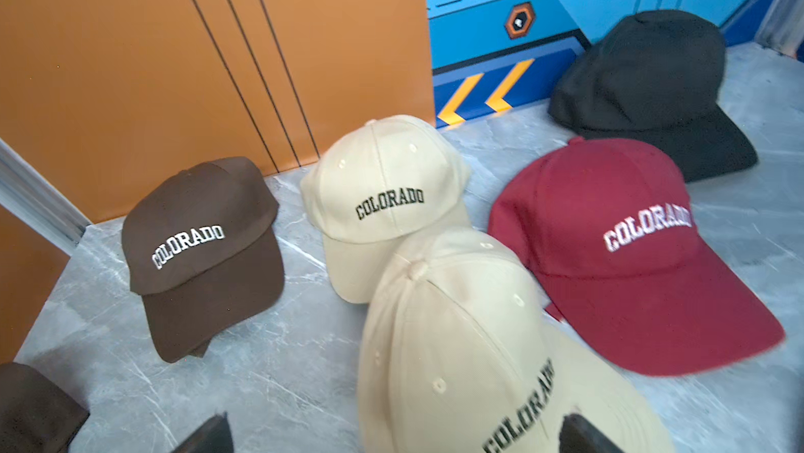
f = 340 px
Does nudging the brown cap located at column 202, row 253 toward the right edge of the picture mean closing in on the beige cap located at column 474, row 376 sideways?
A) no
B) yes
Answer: B)
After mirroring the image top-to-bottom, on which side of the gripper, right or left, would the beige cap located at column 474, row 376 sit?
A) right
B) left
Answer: A)
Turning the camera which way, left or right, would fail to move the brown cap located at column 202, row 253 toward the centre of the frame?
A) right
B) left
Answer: A)
